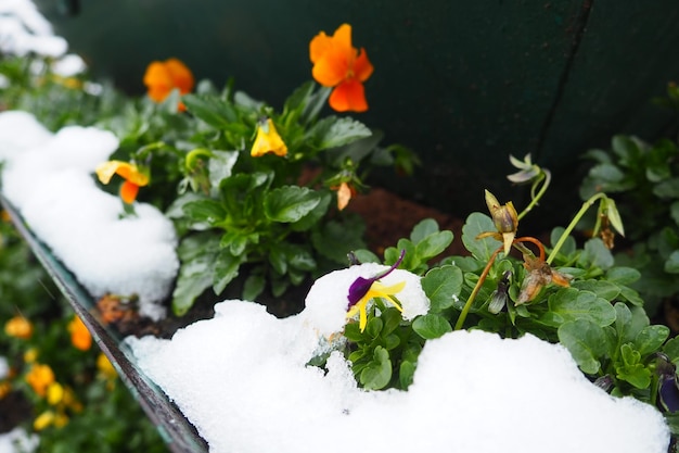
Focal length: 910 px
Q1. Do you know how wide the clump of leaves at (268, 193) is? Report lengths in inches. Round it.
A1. 5 in, roughly.

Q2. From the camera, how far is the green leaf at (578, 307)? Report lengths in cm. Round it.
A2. Its depth is about 37 cm.

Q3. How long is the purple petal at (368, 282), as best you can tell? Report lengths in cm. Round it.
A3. That's around 3 cm.

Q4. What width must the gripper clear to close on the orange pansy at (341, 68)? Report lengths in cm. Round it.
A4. roughly 3 cm

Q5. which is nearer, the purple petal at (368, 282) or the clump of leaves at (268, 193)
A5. Pretty sure it's the purple petal.

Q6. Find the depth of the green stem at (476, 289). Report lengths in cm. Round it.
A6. Its depth is about 37 cm.

